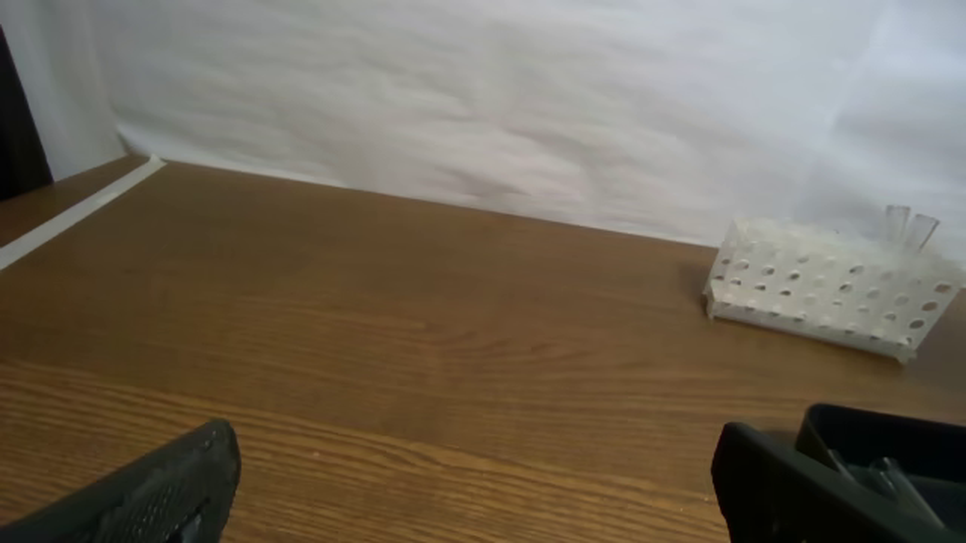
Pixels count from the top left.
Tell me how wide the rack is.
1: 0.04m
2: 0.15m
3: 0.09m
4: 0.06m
3: 0.09m
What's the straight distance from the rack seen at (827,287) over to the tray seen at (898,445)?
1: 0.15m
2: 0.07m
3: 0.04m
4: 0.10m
1: 0.15m
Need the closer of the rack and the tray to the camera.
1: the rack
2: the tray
2: the tray
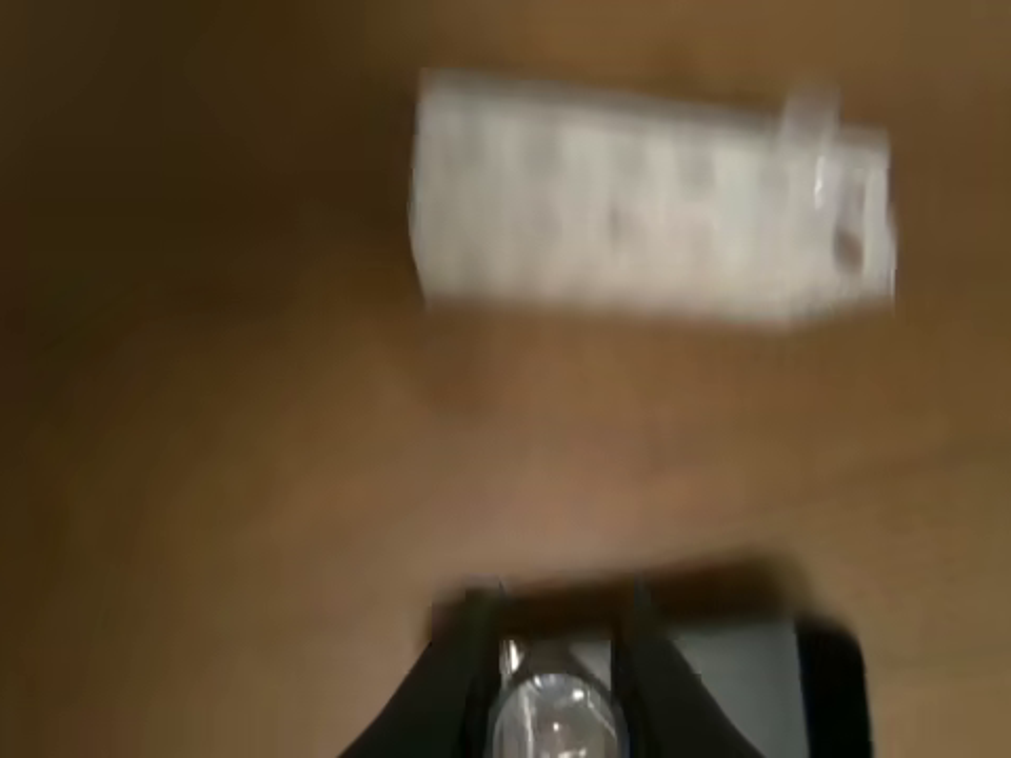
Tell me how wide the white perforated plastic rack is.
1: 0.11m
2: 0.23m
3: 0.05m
1: 0.11m
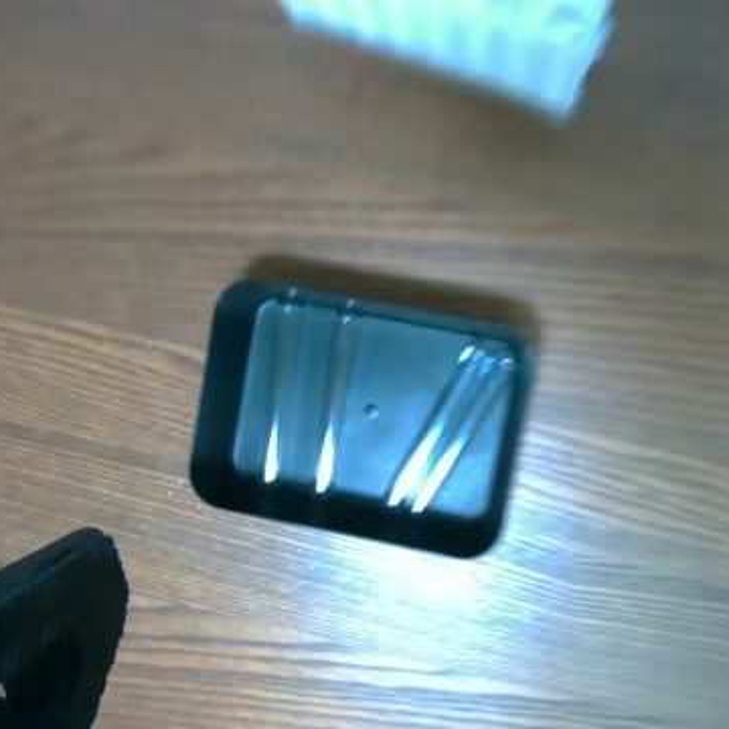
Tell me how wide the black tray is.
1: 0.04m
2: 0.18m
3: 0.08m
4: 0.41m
2: 0.18m
